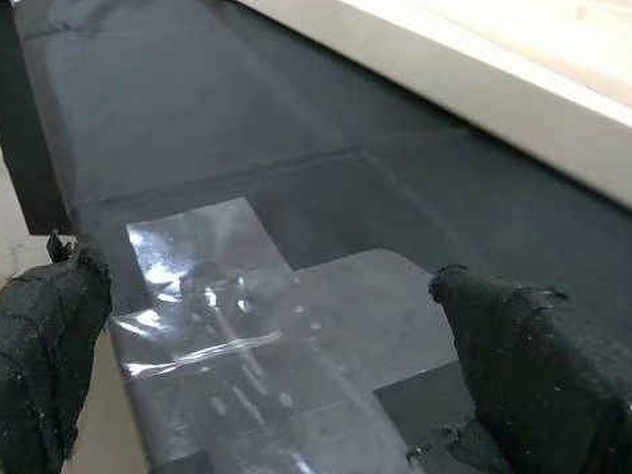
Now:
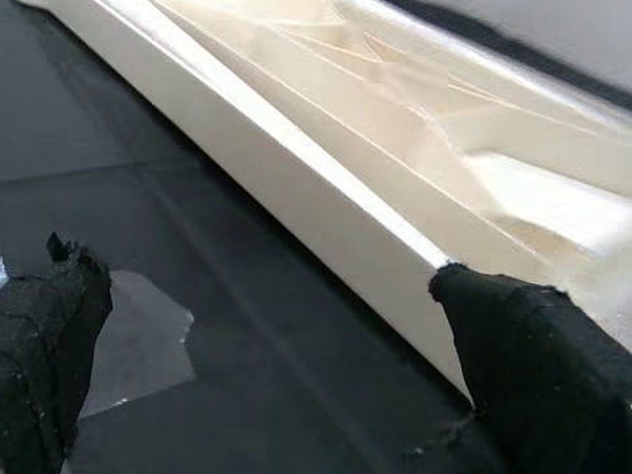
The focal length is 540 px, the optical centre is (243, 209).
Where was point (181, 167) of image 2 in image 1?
[399, 146]
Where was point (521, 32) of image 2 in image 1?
out of view
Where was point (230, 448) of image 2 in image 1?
hidden
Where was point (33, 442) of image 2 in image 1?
on the gripper
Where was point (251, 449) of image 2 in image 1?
hidden
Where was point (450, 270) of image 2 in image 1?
on the gripper
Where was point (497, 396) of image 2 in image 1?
on the gripper
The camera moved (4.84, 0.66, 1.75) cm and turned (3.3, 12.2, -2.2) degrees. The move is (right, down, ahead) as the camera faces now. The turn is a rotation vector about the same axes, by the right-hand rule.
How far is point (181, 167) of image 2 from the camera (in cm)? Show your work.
Match in image 1: (399, 146)
Lens distortion: small
Corrected for the turn = (399, 146) rotated by (-3.3, -12.2, 2.2) degrees = (281, 183)
Parallax in x = 281 - 181 = 100 px
Pixels from centre = 281 - 243 = 38 px
Depth = (focal length * move right - pixels from centre * move ahead) / parallax = (540 * 4.84 - 38 * 1.75) / 100 = (2613.6 - 66.5) / 100 = 2547.1 / 100 = 25.5 cm
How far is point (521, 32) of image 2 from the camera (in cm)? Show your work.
Match in image 1: out of view, so can't triangulate
Depth ≈ 70.8 cm
